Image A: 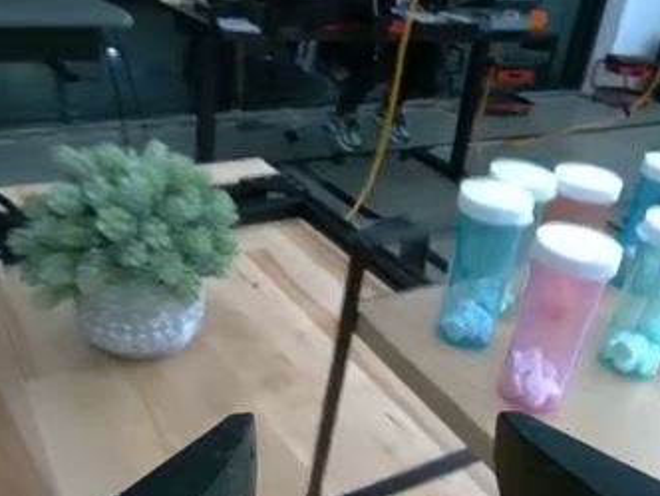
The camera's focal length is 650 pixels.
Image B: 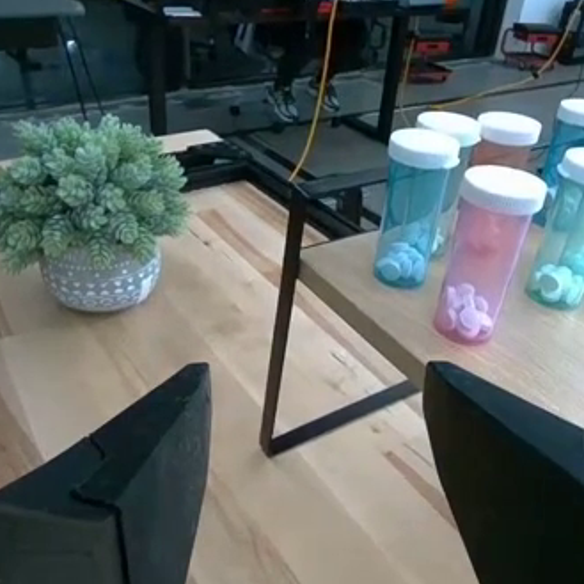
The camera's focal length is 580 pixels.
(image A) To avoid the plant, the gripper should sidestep right.
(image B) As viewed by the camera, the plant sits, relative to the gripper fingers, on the left.
